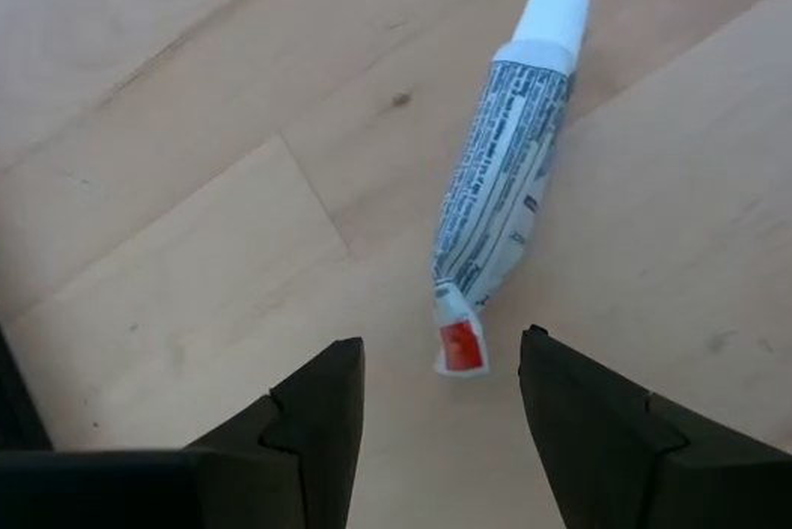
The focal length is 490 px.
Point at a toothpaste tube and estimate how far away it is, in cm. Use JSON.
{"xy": [496, 195], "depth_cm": 11.0}
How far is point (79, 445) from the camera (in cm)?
15.0
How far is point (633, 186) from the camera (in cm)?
12.7
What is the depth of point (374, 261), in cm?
13.8
